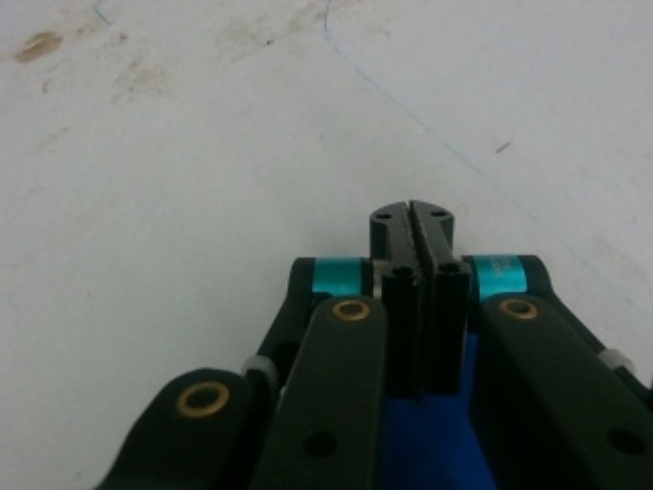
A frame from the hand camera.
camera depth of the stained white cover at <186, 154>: 0.137 m
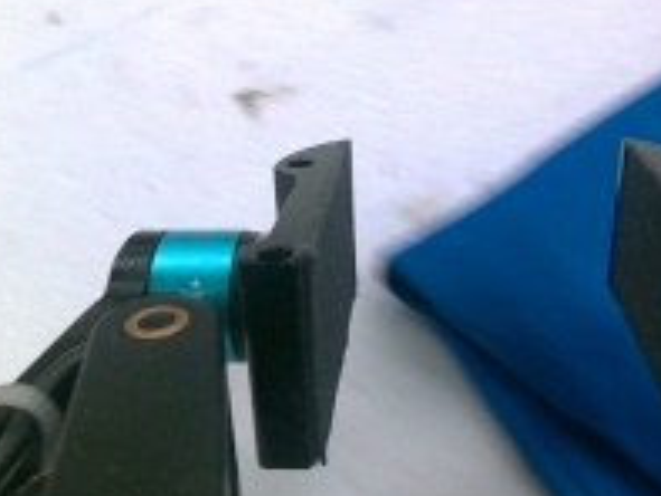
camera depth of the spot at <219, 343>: 0.072 m
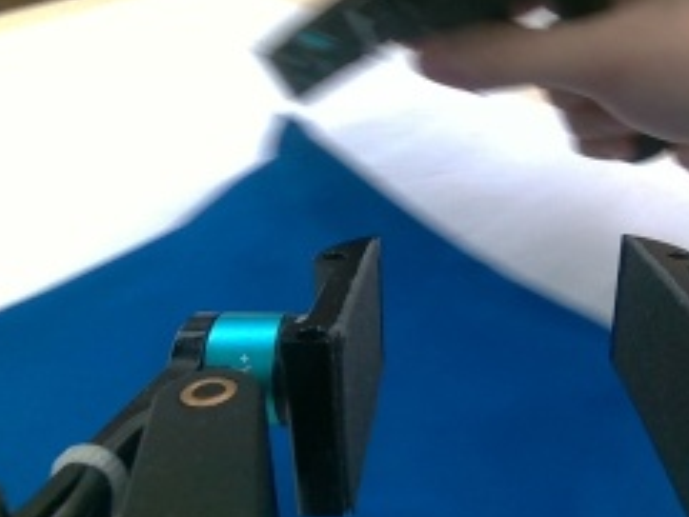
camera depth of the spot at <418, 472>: 0.187 m
